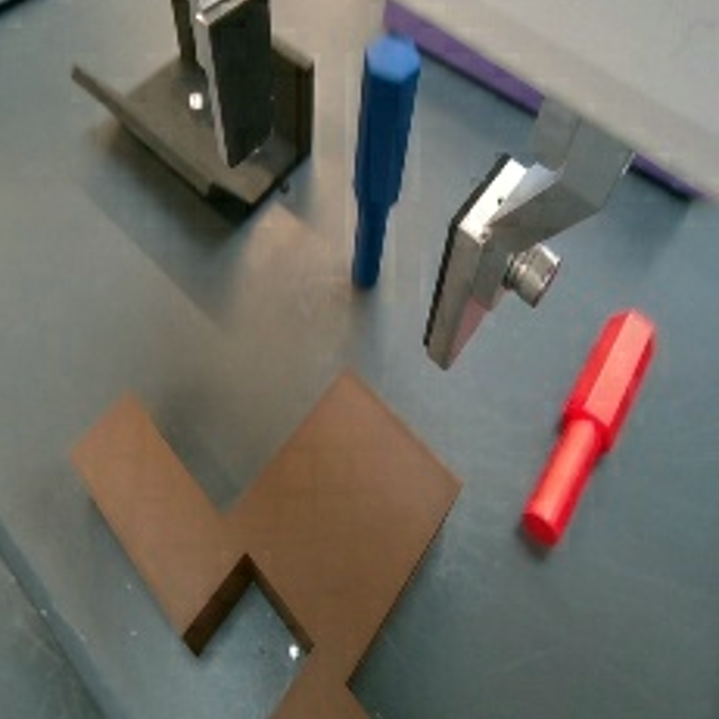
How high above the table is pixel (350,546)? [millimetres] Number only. 30
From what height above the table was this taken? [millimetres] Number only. 210
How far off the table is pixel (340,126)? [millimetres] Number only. 0
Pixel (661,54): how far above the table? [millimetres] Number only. 179
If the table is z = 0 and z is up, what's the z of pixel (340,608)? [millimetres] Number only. 31
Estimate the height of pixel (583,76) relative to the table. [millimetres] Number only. 174
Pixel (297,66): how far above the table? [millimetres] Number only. 47
